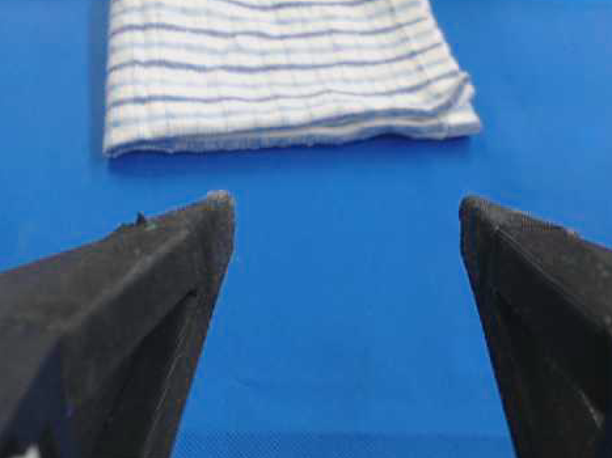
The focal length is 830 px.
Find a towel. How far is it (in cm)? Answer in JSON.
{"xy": [229, 59], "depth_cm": 45.0}
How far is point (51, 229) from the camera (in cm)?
37.7
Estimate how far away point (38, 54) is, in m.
0.459
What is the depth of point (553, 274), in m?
0.104
